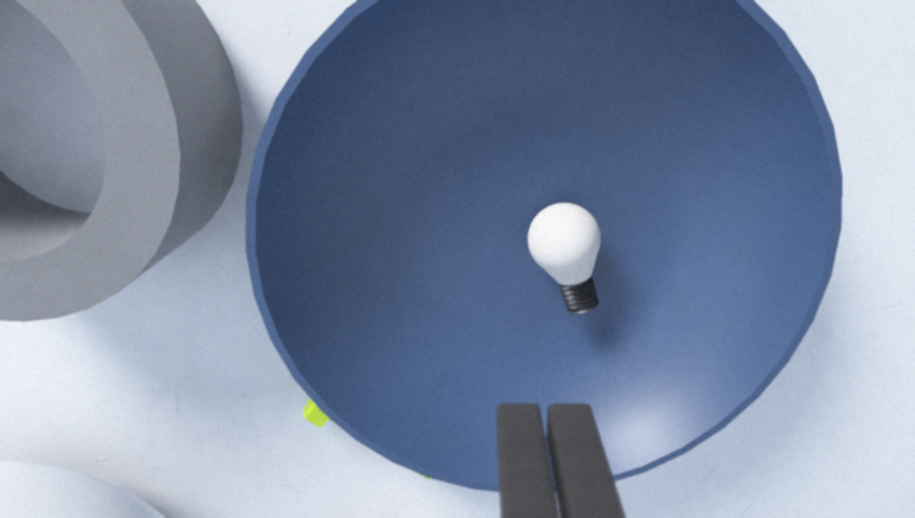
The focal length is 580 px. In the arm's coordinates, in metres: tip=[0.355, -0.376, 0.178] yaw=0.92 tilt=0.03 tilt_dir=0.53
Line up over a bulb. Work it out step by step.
Bulb: at (568, 253)
Where the gripper would land: (496, 209)
Offset right in the picture ~ 0.022 m
Offset up in the picture ~ -0.008 m
Picture right, in the arm's axes = (cos(yaw), sin(yaw)) = (cos(0.92), sin(0.92)) = (0.606, 0.796)
Picture up, in the arm's axes = (-sin(yaw), cos(yaw)) = (-0.796, 0.606)
Move = offset right * picture right + offset up * picture up = 0.022 * (0.606, 0.796) + (-0.008) * (-0.796, 0.606) = (0.020, 0.013) m
New position = tip + move = (0.355, -0.376) + (0.020, 0.013) = (0.375, -0.363) m
Distance to move = sqrt(0.020**2 + 0.013**2) = 0.024 m
Lined up before the move (within 0.02 m)? 0.024 >= 0.02, so no
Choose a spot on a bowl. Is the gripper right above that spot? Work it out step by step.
Bowl: at (456, 185)
Where the gripper would land: (496, 209)
Offset right in the picture ~ -0.013 m
Offset up in the picture ~ 0.009 m
Picture right, in the arm's axes = (cos(yaw), sin(yaw)) = (cos(0.92), sin(0.92)) = (0.606, 0.796)
Picture up, in the arm's axes = (-sin(yaw), cos(yaw)) = (-0.796, 0.606)
Move = offset right * picture right + offset up * picture up = -0.013 * (0.606, 0.796) + 0.009 * (-0.796, 0.606) = (-0.015, -0.005) m
New position = tip + move = (0.355, -0.376) + (-0.015, -0.005) = (0.340, -0.381) m
Distance to move = sqrt((-0.015)**2 + (-0.005)**2) = 0.016 m
Lined up (within 0.02 m)? 0.016 < 0.02, so yes
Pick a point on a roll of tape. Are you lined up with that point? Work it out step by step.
Roll of tape: at (151, 154)
Where the gripper would land: (496, 209)
Offset right in the picture ~ -0.094 m
Offset up in the picture ~ 0.029 m
Picture right, in the arm's axes = (cos(yaw), sin(yaw)) = (cos(0.92), sin(0.92)) = (0.606, 0.796)
Picture up, in the arm's axes = (-sin(yaw), cos(yaw)) = (-0.796, 0.606)
Move = offset right * picture right + offset up * picture up = -0.094 * (0.606, 0.796) + 0.029 * (-0.796, 0.606) = (-0.080, -0.057) m
New position = tip + move = (0.355, -0.376) + (-0.080, -0.057) = (0.275, -0.433) m
Distance to move = sqrt((-0.080)**2 + (-0.057)**2) = 0.098 m
Lined up (within 0.02 m)? 0.098 >= 0.02, so no
